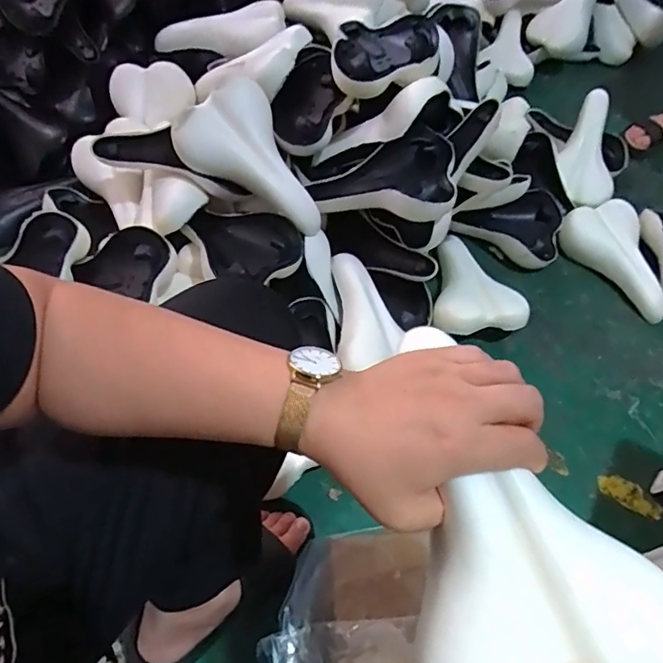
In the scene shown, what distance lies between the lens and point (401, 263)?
0.860 meters

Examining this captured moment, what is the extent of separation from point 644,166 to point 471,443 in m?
1.144

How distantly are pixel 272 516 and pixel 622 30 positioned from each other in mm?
1494

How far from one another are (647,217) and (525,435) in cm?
91.8

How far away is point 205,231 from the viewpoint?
815 mm

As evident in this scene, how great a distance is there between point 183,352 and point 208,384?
0.024 metres

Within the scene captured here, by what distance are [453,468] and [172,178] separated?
70.5 centimetres

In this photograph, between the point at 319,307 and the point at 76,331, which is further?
the point at 319,307

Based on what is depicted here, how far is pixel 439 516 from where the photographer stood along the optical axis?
0.302 metres

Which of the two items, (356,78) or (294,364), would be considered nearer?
(294,364)

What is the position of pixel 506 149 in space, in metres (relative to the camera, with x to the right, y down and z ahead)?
(0.318, -0.330, 0.931)

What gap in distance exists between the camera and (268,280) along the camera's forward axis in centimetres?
78.9

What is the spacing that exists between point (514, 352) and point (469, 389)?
0.648 metres

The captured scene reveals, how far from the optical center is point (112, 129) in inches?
34.15

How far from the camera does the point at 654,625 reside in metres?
0.262

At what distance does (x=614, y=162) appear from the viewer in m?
1.097

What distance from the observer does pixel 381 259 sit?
34.12 inches

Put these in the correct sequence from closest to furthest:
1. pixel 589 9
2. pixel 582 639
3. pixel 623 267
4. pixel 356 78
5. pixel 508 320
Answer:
1. pixel 582 639
2. pixel 356 78
3. pixel 508 320
4. pixel 623 267
5. pixel 589 9

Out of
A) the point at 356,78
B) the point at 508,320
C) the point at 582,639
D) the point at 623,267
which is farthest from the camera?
the point at 623,267

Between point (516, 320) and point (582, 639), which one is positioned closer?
point (582, 639)

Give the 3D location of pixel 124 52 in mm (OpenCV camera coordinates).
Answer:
(-362, -487, 895)

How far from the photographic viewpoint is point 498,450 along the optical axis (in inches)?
11.11

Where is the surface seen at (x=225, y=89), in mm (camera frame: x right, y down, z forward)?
(-155, -353, 746)
